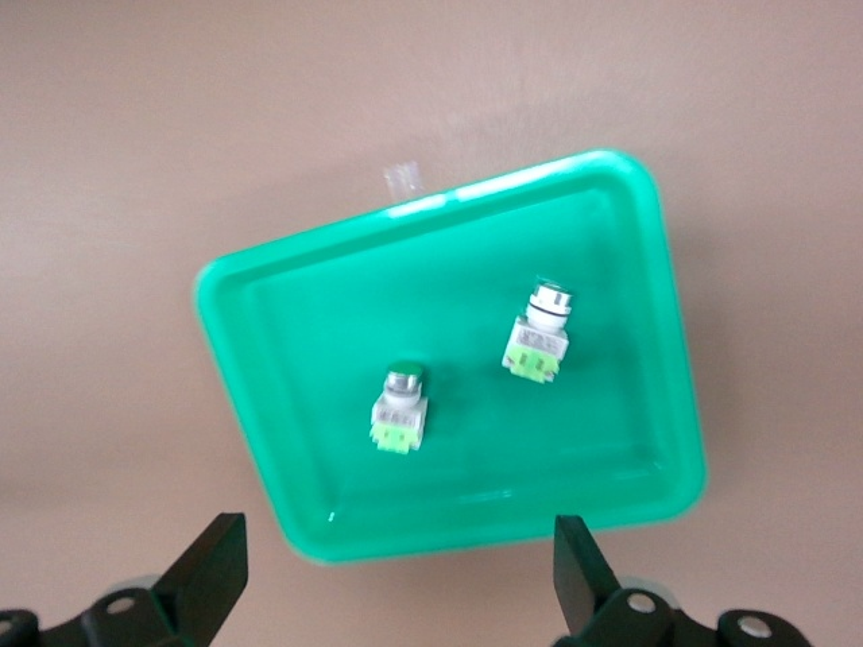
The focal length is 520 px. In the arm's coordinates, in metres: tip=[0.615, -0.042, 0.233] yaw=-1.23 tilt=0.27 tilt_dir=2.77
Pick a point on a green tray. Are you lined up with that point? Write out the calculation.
Green tray: pixel (298, 351)
Where the gripper would land: (479, 319)
Offset right in the picture ≈ -0.148 m
Offset up in the picture ≈ -0.031 m
Picture right, in the arm's axes = (cos(yaw), sin(yaw)) = (cos(-1.23), sin(-1.23)) = (0.334, -0.942)
Picture up, in the arm's axes = (-sin(yaw), cos(yaw)) = (0.942, 0.334)
Move = offset right × picture right + offset up × picture up = -0.148 × (0.334, -0.942) + (-0.031) × (0.942, 0.334) = (-0.079, 0.129) m
Target = tip + move = (0.615, -0.042) + (-0.079, 0.129) = (0.536, 0.087) m
Length of the move = √((-0.079)² + 0.129²) = 0.151 m
Lined up (within 0.02 m)? 0.151 ≥ 0.02, so no
